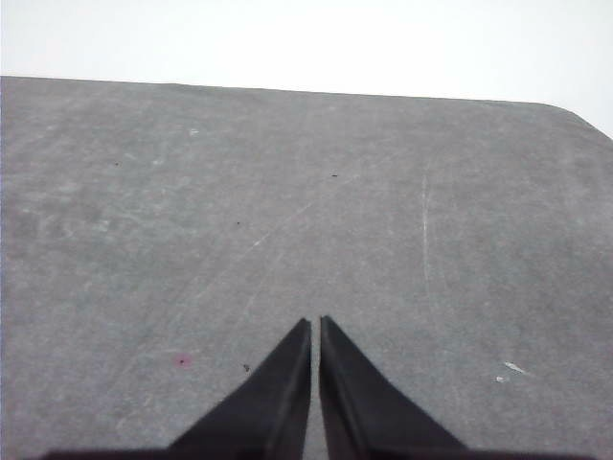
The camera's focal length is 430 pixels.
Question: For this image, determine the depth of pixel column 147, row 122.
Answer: 54.5 cm.

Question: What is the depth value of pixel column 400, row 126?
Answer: 57.9 cm.

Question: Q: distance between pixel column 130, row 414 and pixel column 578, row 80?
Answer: 74.3 cm.

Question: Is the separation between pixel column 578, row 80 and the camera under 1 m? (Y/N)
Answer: Y.

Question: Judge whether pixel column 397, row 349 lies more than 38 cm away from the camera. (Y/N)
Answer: N.

